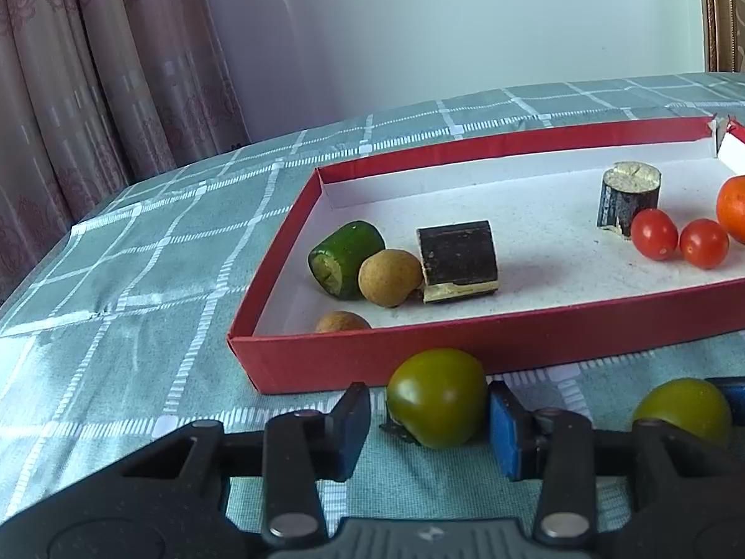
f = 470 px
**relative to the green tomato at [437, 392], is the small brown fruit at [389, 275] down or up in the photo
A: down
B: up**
B

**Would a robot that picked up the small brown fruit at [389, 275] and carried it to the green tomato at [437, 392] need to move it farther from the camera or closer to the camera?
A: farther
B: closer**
B

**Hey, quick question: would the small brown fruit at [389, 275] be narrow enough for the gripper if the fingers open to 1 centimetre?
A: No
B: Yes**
A

